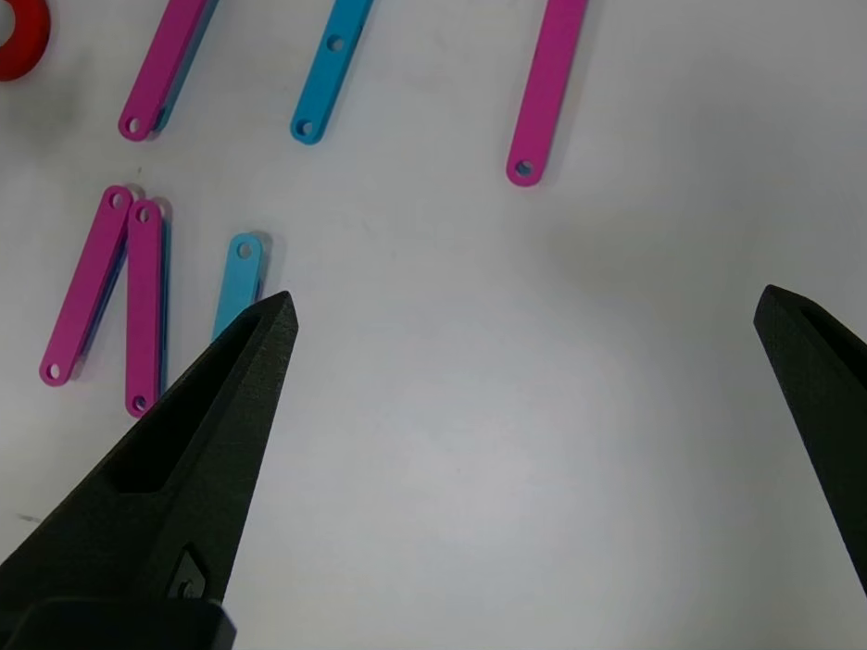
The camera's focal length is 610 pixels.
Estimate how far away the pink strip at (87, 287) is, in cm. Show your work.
Physical span ≈ 12.9 cm
Edge pixels: (52, 385), (124, 188)
Apparent span = √((124 - 52)² + (385 - 188)²) = 210 px
Depth = focal length × physical span / apparent span = 610 × 12.9 / 210 = 37.5 cm
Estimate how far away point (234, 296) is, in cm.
34.6
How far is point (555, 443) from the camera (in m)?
0.324
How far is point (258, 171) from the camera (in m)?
0.353
